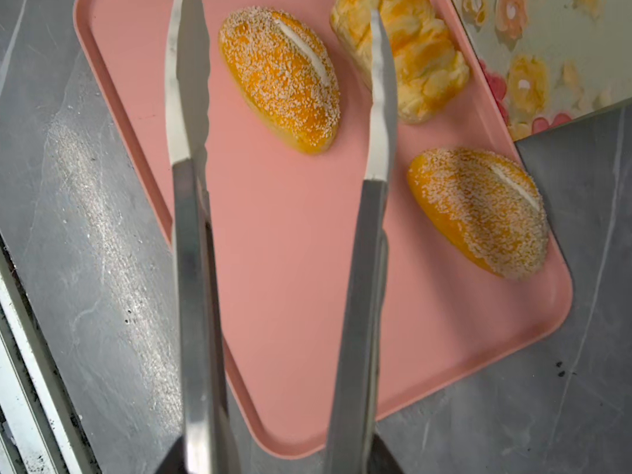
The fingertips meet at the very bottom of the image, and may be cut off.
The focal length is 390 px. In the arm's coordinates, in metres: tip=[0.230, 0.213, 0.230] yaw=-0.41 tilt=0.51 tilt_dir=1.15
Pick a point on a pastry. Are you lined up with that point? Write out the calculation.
Pastry: at (434, 74)
Going straight down, the gripper lands at: (269, 309)
Error right in the picture ≈ 0.114 m
Error up in the picture ≈ 0.159 m
Picture right, in the arm's axes = (cos(yaw), sin(yaw)) = (cos(-0.41), sin(-0.41)) = (0.917, -0.399)
Picture up, in the arm's axes = (-sin(yaw), cos(yaw)) = (0.399, 0.917)
Move = error right × picture right + error up × picture up = 0.114 × (0.917, -0.399) + 0.159 × (0.399, 0.917) = (0.168, 0.100) m
New position = tip + move = (0.230, 0.213) + (0.168, 0.100) = (0.398, 0.313) m
Length of the move = √(0.168² + 0.100²) = 0.196 m
Lined up (within 0.02 m)? 0.196 ≥ 0.02, so no
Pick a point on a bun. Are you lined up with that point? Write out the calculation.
Bun: at (477, 193)
Going straight down, the gripper lands at: (269, 309)
Error right in the picture ≈ 0.138 m
Error up in the picture ≈ 0.079 m
Picture right, in the arm's axes = (cos(yaw), sin(yaw)) = (cos(-0.41), sin(-0.41)) = (0.917, -0.399)
Picture up, in the arm's axes = (-sin(yaw), cos(yaw)) = (0.399, 0.917)
Move = error right × picture right + error up × picture up = 0.138 × (0.917, -0.399) + 0.079 × (0.399, 0.917) = (0.158, 0.017) m
New position = tip + move = (0.230, 0.213) + (0.158, 0.017) = (0.388, 0.230) m
Length of the move = √(0.158² + 0.017²) = 0.159 m
Lined up (within 0.02 m)? 0.159 ≥ 0.02, so no
